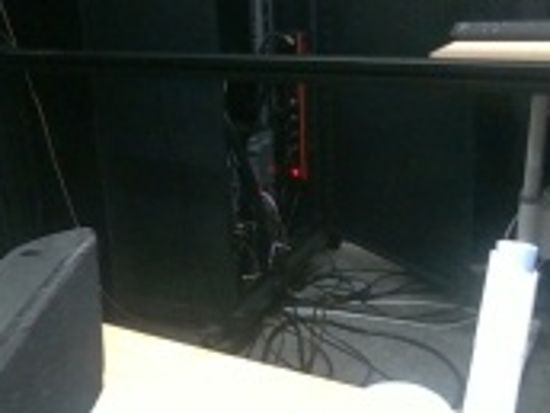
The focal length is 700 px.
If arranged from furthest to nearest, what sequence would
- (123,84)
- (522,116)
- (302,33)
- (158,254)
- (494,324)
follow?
1. (302,33)
2. (522,116)
3. (158,254)
4. (123,84)
5. (494,324)

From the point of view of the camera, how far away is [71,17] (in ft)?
4.04

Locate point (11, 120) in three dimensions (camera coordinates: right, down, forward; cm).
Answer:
(-49.9, -16.3, 130.9)

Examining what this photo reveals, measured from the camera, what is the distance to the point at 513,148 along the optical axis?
5.372 feet

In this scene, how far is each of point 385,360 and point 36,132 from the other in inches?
36.41

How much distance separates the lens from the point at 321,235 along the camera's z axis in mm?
2071

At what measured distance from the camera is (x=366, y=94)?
5.935 feet

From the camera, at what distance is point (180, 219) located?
1471 millimetres

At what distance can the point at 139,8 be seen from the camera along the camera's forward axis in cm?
137.1

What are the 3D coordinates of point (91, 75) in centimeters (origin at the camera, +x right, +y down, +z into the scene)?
(-31.7, -22.5, 120.0)

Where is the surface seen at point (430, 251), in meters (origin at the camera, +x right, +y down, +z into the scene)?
(0.390, 0.114, 1.757)

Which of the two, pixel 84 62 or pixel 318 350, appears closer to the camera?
pixel 84 62

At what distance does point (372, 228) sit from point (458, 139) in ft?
1.36

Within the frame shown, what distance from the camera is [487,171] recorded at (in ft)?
5.43

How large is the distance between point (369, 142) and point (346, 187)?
176mm

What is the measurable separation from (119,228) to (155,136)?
19.8cm

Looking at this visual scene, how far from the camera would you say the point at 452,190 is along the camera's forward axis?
5.414 feet

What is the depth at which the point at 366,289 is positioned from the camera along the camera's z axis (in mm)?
1930

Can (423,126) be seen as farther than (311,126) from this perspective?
No

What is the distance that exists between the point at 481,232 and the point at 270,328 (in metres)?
0.57

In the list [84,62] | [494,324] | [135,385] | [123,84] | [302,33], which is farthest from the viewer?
[302,33]

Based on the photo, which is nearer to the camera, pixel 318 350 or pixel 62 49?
pixel 62 49

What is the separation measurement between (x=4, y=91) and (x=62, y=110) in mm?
108
